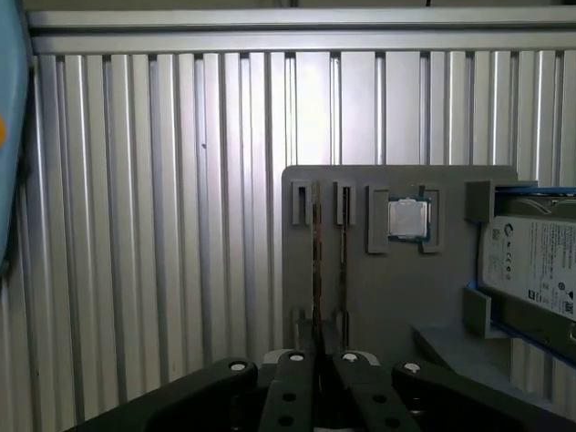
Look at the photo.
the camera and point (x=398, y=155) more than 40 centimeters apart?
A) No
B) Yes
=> A) No
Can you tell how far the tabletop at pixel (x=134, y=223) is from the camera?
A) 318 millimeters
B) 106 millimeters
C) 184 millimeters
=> A) 318 millimeters
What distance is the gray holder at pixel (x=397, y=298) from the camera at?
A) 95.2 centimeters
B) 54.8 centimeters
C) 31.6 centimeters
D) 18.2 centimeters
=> C) 31.6 centimeters
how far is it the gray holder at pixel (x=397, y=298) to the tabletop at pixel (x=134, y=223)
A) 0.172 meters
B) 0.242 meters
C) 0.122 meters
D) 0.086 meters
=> B) 0.242 meters
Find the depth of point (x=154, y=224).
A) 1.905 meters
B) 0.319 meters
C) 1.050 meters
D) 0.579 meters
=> B) 0.319 meters
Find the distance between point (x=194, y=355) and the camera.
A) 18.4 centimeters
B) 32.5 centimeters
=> B) 32.5 centimeters
